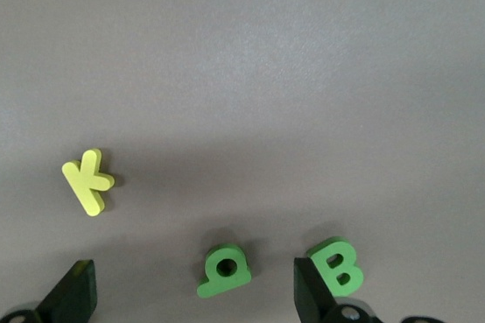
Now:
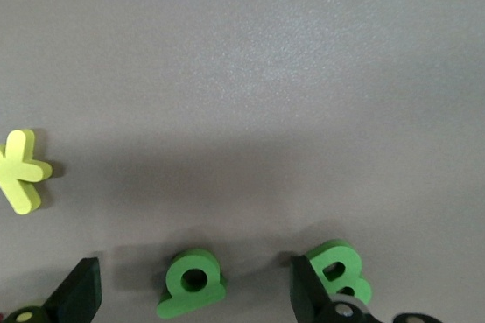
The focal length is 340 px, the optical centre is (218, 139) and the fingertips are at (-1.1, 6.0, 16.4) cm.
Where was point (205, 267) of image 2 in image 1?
[235, 258]
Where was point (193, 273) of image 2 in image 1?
[226, 262]
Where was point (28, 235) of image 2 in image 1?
[95, 232]
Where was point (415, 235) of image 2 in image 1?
[402, 227]
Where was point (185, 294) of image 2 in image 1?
[219, 278]
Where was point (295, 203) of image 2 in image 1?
[306, 199]
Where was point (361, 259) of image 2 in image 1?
[356, 251]
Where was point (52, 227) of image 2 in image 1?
[114, 225]
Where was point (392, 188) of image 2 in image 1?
[386, 185]
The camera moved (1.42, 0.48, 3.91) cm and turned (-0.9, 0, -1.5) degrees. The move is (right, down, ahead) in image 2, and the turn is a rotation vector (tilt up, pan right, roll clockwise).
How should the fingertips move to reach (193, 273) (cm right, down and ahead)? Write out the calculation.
Match in image 1: (226, 262)
Lens distortion: small
Without the rotation = (226, 262) rotated by (0.9, 0, 1.5) degrees = (223, 256)
Shift in x = 223 − 193 = 30 px
Pixels from centre = 223 − 218 = 5 px
Depth = (focal length × move right − pixels from centre × move ahead) / shift = (340 × 1.42 − 5 × 3.91) / 30 = (482.8 − 19.55) / 30 = 463.25 / 30 = 15.4 cm
Right of the camera = (x − centre x) × depth / focal length = (193 − 218) × 15.4 / 340 = -1.1 cm
Down from the camera = (y − centre y) × depth / focal length = (273 − 139) × 15.4 / 340 = 6.1 cm
Offset = (right, down, depth) − fingertips = (-1.1, 6.1, 15.4) − (-1.1, 6.0, 16.4) = (0.0, 0.1, -1.0) cm
Between the fingers? yes
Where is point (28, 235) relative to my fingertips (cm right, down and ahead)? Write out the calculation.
Match in image 1: (95, 232)
Lens distortion: small
Without the rotation = (95, 232) rotated by (0.9, 0, 1.5) degrees = (93, 223)
Shift in x = 93 − 28 = 65 px
Pixels from centre = 93 − 218 = -125 px
Depth = (focal length × move right − pixels from centre × move ahead) / shift = (340 × 1.42 − (-125) × 3.91) / 65 = (482.8 − (-488.75)) / 65 = 971.55 / 65 = 14.9 cm
Right of the camera = (x − centre x) × depth / focal length = (28 − 218) × 14.9 / 340 = -8.3 cm
Down from the camera = (y − centre y) × depth / focal length = (235 − 139) × 14.9 / 340 = 4.2 cm
Offset = (right, down, depth) − fingertips = (-8.3, 4.2, 14.9) − (-1.1, 6.0, 16.4) = (-7.2, -1.8, -1.5) cm
Between the fingers? no
